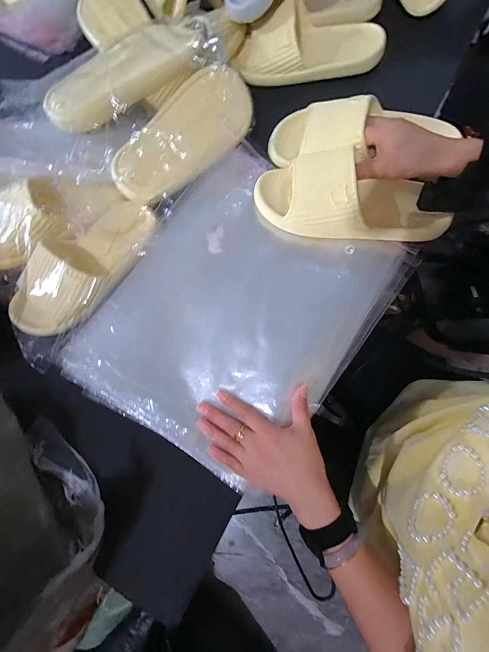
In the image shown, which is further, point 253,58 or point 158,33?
point 253,58

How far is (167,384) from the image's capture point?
0.368 m

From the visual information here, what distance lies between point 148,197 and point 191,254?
10.1 centimetres

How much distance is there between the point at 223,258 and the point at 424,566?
37.2 cm

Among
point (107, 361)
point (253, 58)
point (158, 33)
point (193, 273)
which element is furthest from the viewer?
point (253, 58)

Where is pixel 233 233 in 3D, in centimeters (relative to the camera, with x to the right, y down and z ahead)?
(-1.7, -13.1, 42.4)

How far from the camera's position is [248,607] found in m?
0.957

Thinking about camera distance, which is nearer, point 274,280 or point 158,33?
point 274,280

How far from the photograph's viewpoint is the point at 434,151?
1.087ft

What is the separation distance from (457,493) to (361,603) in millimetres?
168

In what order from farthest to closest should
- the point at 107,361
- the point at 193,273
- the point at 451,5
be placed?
the point at 451,5 → the point at 193,273 → the point at 107,361

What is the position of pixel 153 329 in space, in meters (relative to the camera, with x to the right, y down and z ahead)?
(-0.119, 0.005, 0.379)

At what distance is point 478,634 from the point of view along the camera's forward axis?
17.1 cm

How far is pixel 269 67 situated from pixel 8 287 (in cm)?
54.2

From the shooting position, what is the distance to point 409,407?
444mm

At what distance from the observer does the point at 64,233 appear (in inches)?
16.33

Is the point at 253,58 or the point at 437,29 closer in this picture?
the point at 253,58

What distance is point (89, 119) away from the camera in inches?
14.99

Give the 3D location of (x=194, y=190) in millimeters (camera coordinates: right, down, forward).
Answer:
(-73, -194, 425)

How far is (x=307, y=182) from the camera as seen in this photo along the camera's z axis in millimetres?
387

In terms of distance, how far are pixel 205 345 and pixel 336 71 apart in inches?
19.51

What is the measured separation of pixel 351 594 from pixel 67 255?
51.9 centimetres

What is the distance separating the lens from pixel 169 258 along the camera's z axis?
39.2 cm
